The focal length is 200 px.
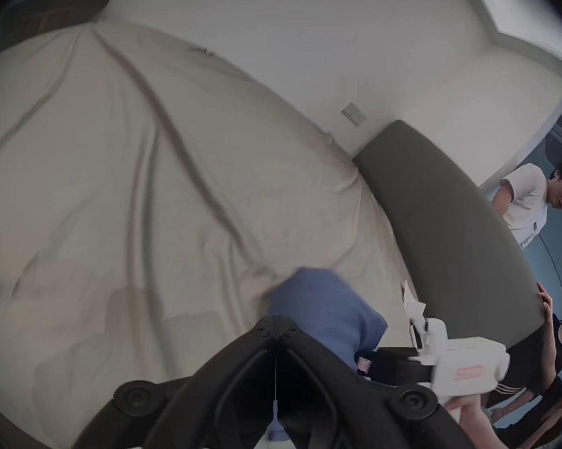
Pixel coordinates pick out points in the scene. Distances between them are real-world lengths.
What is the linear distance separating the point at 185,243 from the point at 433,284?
89.5 cm

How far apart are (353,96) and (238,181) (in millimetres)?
1273

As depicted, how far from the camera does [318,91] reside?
3.704 feet

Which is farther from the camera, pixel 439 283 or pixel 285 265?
pixel 439 283

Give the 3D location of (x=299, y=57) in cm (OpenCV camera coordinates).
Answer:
(11.9, -103.8, 95.3)

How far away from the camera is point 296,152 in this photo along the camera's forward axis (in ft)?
2.054

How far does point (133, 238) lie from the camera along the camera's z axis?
0.164 metres

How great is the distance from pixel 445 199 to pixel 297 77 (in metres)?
1.100

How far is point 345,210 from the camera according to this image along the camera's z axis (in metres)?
0.607

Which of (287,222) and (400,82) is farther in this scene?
(400,82)

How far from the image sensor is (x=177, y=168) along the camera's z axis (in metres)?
0.253

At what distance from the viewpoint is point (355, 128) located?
1317 mm

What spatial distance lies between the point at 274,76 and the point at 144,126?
113.2 cm

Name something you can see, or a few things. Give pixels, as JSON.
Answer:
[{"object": "shirt", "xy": [320, 311]}]

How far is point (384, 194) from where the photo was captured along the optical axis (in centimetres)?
106.9

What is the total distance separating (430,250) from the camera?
72.2 cm

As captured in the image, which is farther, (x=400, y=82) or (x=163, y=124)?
(x=400, y=82)

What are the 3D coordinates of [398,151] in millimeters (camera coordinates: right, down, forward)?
(751, -474, 1083)
